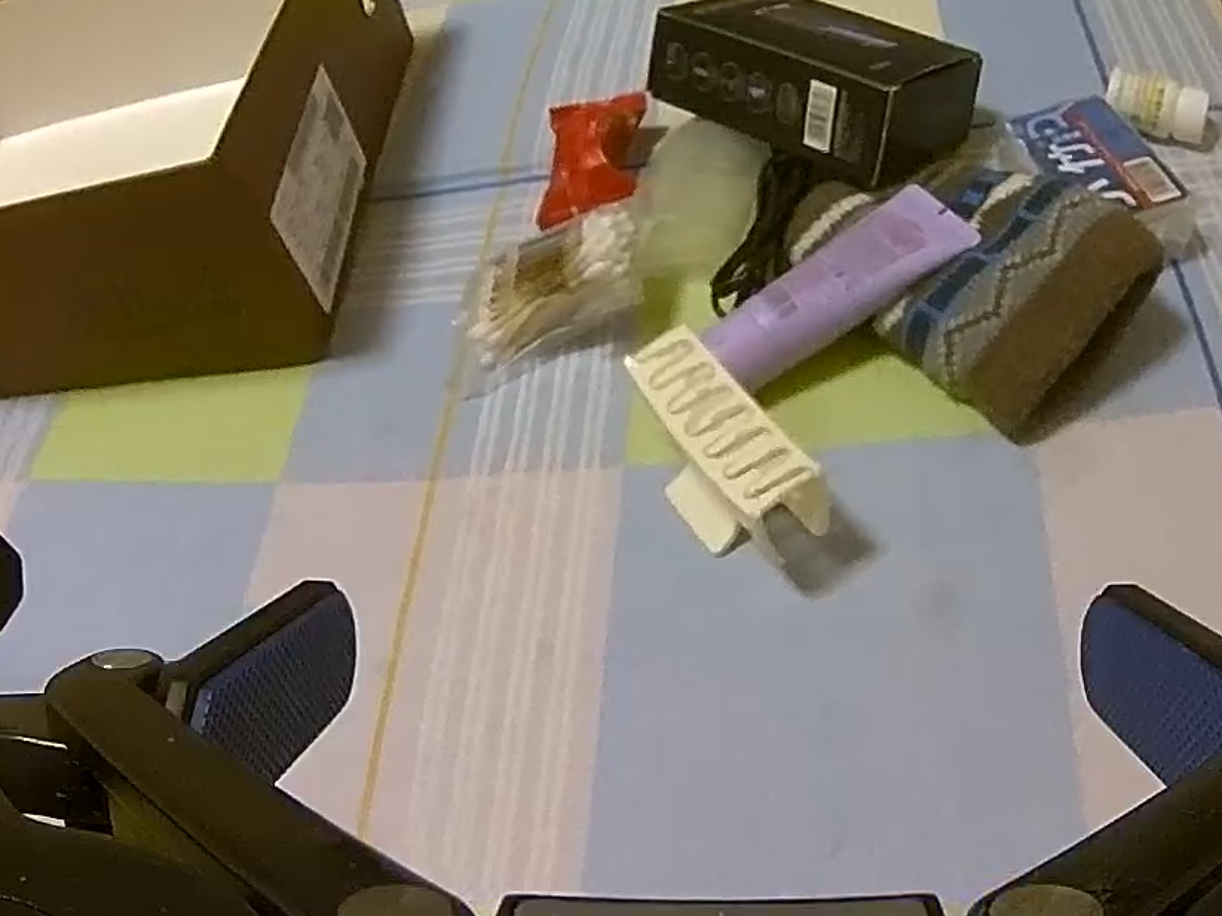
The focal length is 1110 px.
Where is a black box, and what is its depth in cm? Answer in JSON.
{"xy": [873, 100], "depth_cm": 42.9}
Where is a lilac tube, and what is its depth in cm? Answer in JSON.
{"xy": [890, 247], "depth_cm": 41.4}
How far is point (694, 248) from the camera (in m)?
0.48
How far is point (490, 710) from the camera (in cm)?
34.6
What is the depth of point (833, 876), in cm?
29.3
